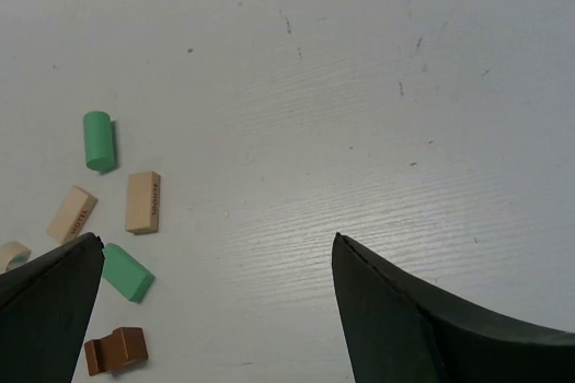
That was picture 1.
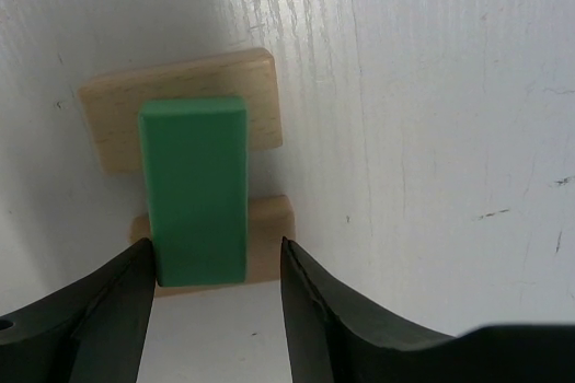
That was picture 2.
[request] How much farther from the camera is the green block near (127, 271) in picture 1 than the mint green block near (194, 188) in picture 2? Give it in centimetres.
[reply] 27.8 cm
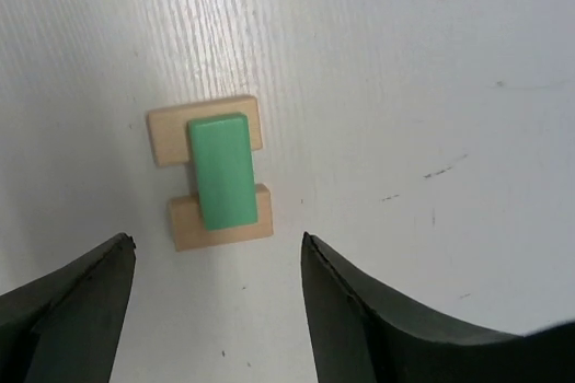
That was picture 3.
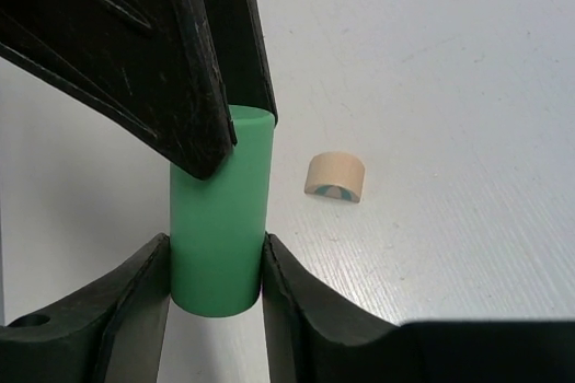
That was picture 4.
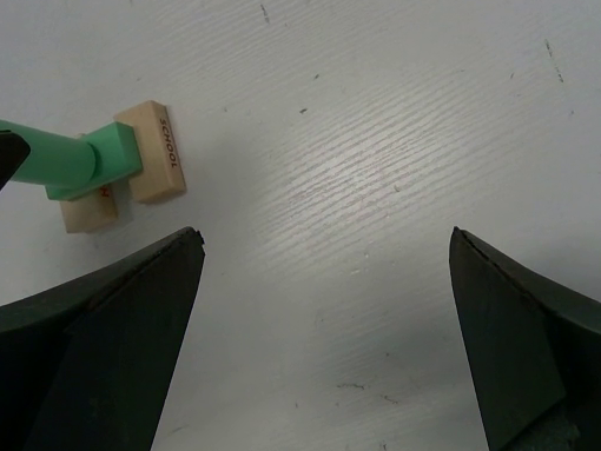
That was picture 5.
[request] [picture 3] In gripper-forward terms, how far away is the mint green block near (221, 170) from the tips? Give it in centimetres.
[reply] 7.3 cm
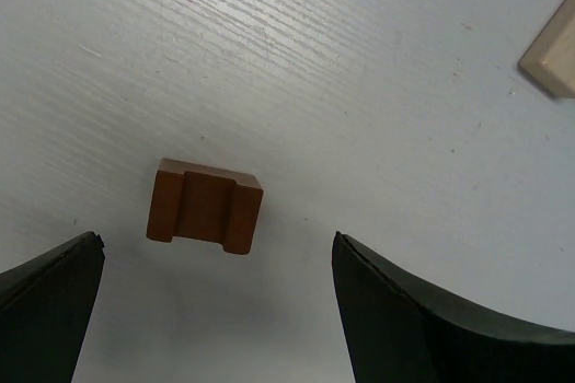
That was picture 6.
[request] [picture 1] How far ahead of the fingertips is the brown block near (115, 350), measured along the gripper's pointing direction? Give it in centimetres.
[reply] 5.0 cm
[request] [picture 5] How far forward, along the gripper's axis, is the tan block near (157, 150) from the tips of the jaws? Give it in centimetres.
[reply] 11.5 cm
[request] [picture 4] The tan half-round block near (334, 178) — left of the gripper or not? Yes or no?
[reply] no
